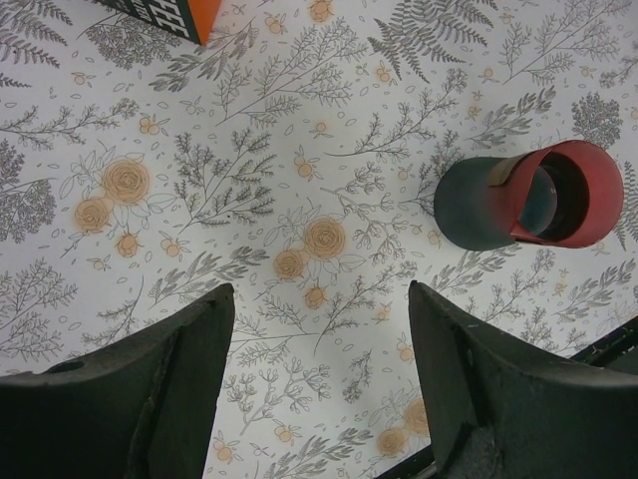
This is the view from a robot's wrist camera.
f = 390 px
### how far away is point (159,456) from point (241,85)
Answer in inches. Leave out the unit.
12.9

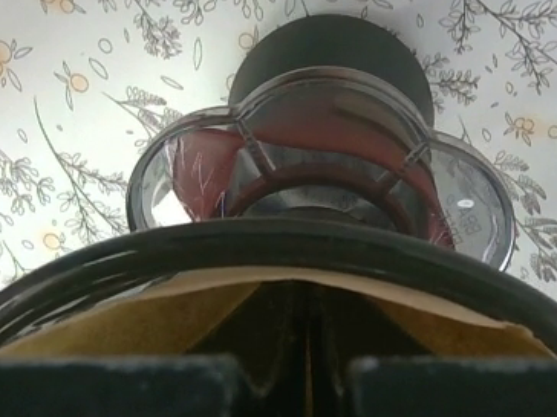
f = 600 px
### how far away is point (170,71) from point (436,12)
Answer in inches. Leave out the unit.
4.7

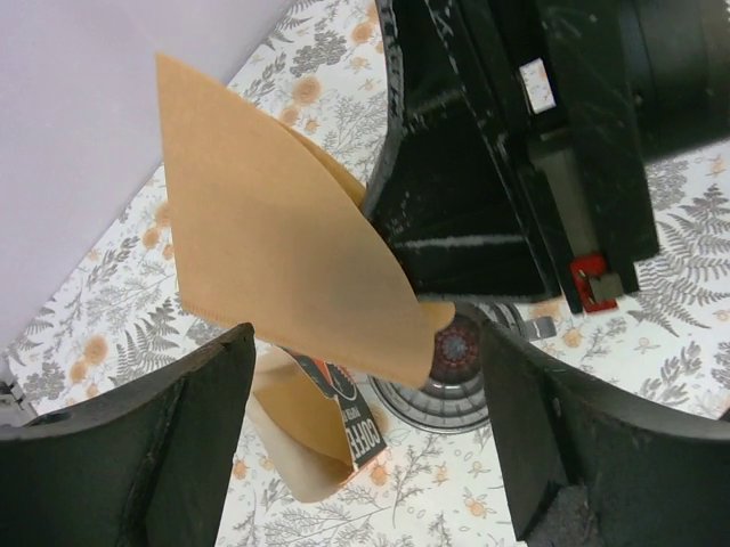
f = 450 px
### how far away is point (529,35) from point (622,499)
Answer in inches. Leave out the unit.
3.2

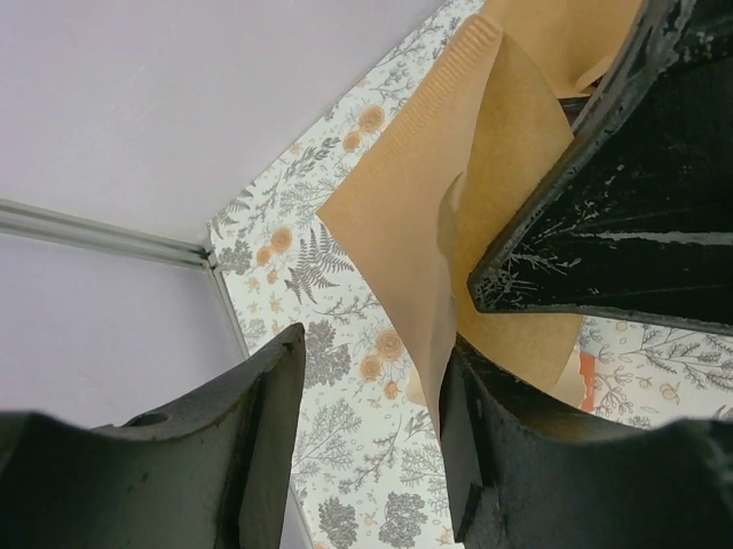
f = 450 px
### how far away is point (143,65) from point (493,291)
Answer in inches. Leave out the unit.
20.5

